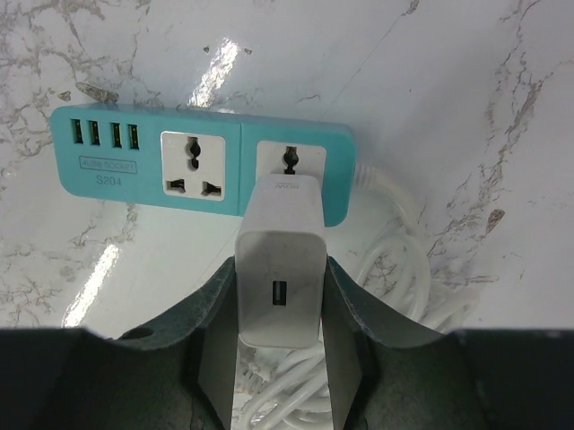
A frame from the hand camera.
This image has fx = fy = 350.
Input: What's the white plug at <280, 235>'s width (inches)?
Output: Close to 1.2 inches.
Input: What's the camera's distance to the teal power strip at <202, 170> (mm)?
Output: That's 179 millimeters.
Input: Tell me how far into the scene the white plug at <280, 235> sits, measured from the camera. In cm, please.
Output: The white plug at <280, 235> sits about 11.8 centimeters away.
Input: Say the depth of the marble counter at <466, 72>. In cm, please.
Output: I'd say 17.3 centimeters.
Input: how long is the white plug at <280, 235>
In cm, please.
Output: Around 7.7 centimeters long.
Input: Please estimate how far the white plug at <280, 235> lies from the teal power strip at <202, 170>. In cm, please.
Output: They're about 7.9 centimeters apart.
